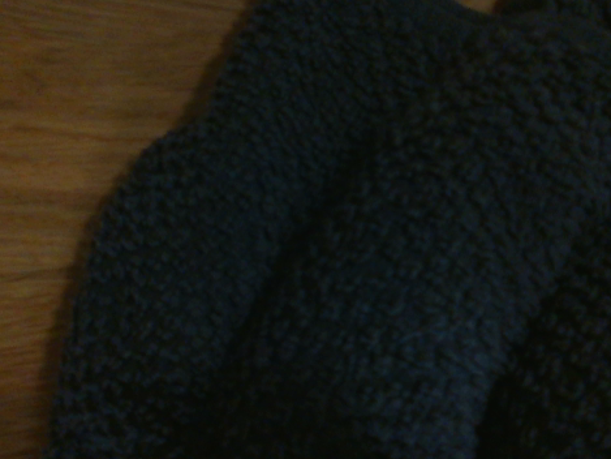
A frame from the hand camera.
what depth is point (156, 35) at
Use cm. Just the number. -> 18
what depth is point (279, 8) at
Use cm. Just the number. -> 17
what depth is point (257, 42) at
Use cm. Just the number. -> 16
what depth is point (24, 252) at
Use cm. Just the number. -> 17
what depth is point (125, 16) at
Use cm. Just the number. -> 18
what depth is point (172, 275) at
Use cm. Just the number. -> 15
